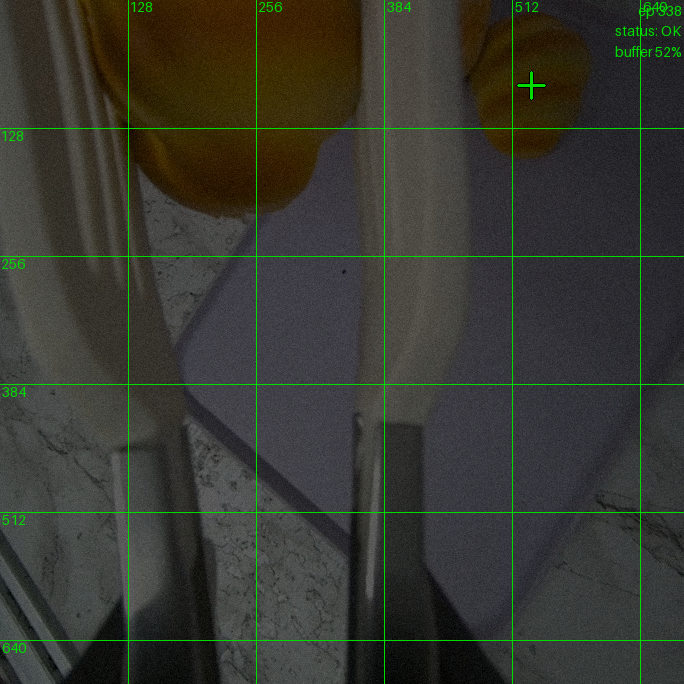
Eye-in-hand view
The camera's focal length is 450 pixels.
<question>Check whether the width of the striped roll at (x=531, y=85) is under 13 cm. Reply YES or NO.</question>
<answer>YES</answer>
